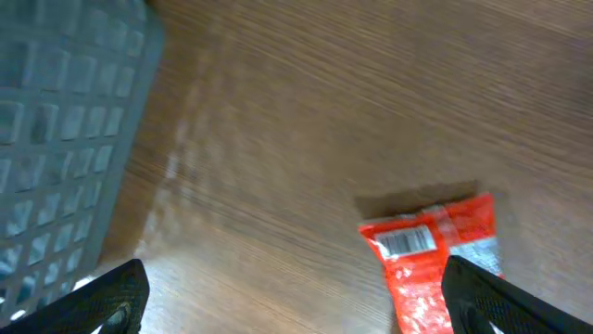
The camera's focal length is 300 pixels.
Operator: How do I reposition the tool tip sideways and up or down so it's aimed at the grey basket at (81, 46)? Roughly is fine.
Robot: Jog 145 millimetres left and 57 millimetres up.
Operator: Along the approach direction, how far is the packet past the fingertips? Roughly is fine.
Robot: About 128 millimetres along the axis.
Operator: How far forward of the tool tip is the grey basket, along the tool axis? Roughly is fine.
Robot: It's 144 millimetres.
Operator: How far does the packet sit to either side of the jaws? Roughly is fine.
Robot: 97 millimetres right.
